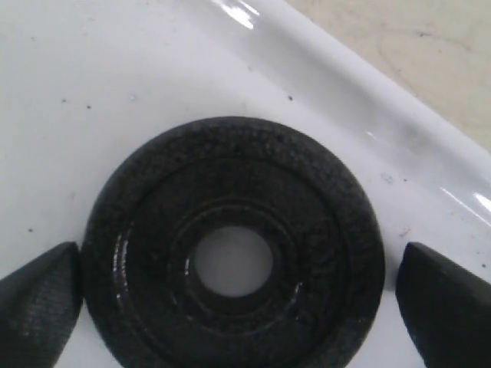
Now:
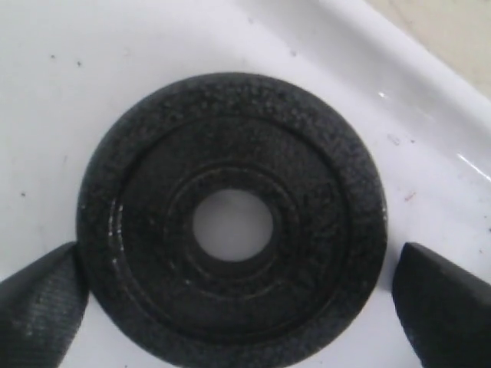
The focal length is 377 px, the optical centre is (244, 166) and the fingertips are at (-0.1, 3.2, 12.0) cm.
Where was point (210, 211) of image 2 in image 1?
[212, 248]
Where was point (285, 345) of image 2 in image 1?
out of view
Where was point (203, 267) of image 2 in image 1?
[205, 303]
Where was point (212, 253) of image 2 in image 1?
[213, 289]
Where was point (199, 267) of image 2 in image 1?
[201, 303]
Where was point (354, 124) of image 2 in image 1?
[348, 166]
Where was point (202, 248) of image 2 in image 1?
[203, 284]
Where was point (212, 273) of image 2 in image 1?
[213, 309]
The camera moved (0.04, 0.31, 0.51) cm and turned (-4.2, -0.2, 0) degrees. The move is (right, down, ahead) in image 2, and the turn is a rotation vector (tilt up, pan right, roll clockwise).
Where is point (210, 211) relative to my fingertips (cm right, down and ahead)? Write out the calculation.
Match in image 1: (212, 248)
Lens distortion: small
With the camera's turn undone = (212, 248) rotated by (4.2, 0.2, 0) degrees = (214, 219)
Disparity in y = 219 − 211 = 8 px, too small to triangulate
Depth by eye ≈ 10.4 cm
Right of the camera = (x − centre x) × depth ÷ focal length = (210 − 244) × 10.4 ÷ 377 = -0.9 cm
Down from the camera = (y − centre y) × depth ÷ focal length = (211 − 166) × 10.4 ÷ 377 = 1.2 cm
From the fingertips = (right, down, depth) − fingertips = (-0.9, 1.2, 10.4) − (-0.1, 3.2, 12.0) = (-0.8, -2.0, -1.6) cm
Between the fingers? no
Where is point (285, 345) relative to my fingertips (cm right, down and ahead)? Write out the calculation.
Match in image 1: out of view, so can't triangulate
Depth by eye ≈ 10.3 cm
Right of the camera = (x − centre x) × depth ÷ focal length = (285 − 244) × 10.3 ÷ 377 = 1.1 cm
Down from the camera = (y − centre y) × depth ÷ focal length = (345 − 166) × 10.3 ÷ 377 = 4.9 cm
From the fingertips = (right, down, depth) − fingertips = (1.1, 4.9, 10.3) − (-0.1, 3.2, 12.0) = (1.2, 1.7, -1.7) cm
Between the fingers? yes
